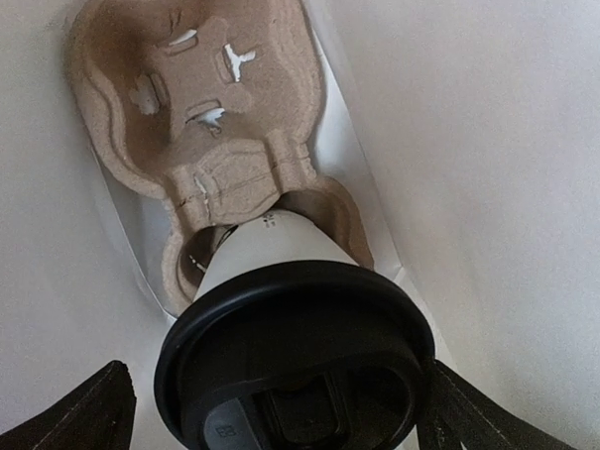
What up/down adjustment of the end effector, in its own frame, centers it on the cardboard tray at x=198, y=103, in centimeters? up: 6
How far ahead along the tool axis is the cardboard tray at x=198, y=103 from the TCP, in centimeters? 14
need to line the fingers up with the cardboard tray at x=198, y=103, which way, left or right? left
